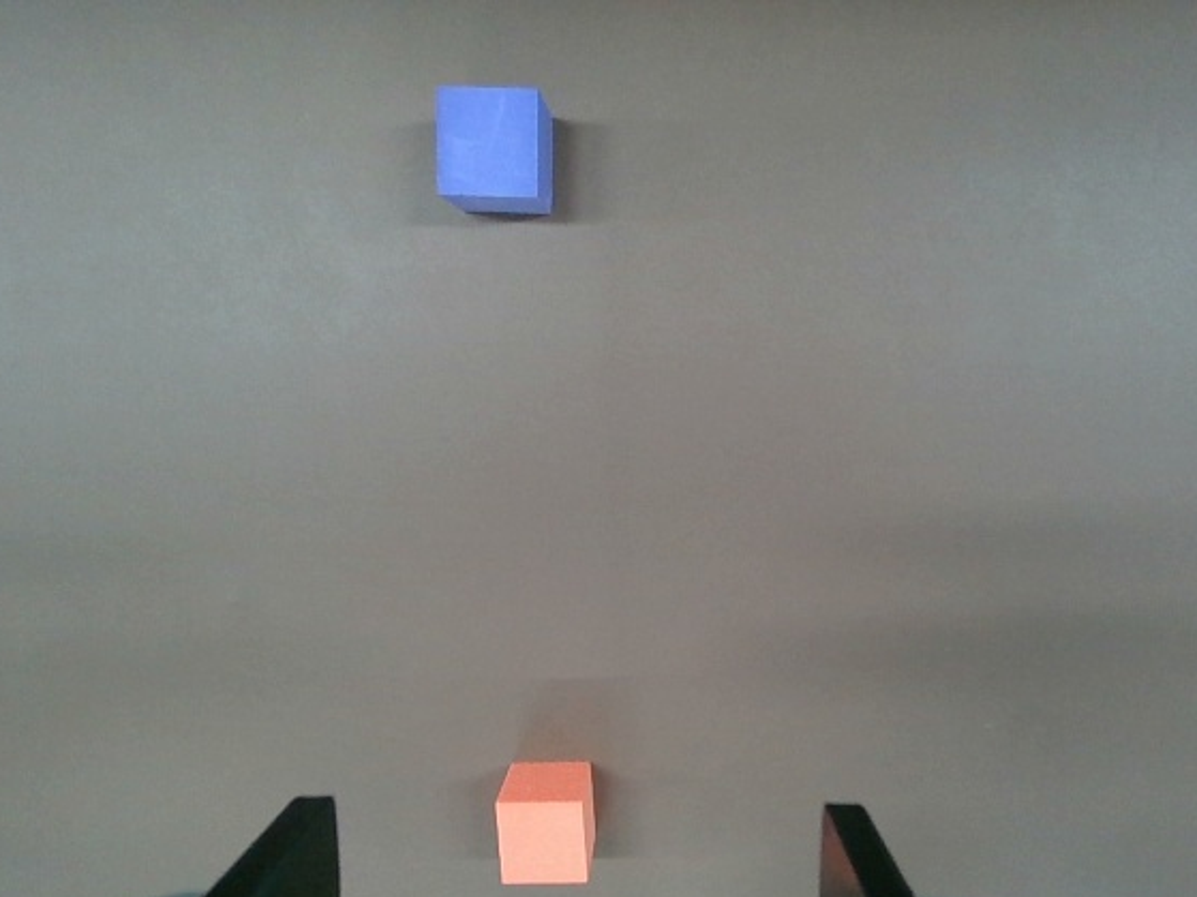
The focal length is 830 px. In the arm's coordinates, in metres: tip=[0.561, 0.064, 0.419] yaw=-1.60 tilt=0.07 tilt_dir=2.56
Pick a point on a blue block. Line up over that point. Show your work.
Blue block: pixel (495, 159)
Spot straight below the gripper: (642, 496)
Gap right in the picture ≈ -0.082 m
Gap up in the picture ≈ 0.210 m
Picture right, in the arm's axes = (cos(yaw), sin(yaw)) = (cos(-1.60), sin(-1.60)) = (-0.029, -1.000)
Picture up, in the arm's axes = (-sin(yaw), cos(yaw)) = (1.000, -0.029)
Move = gap right × picture right + gap up × picture up = -0.082 × (-0.029, -1.000) + 0.210 × (1.000, -0.029) = (0.212, 0.076) m
Target = tip + move = (0.561, 0.064) + (0.212, 0.076) = (0.773, 0.140) m
Distance to move = √(0.212² + 0.076²) = 0.225 m
Lined up before moving (within 0.02 m)? 0.225 ≥ 0.02, so no
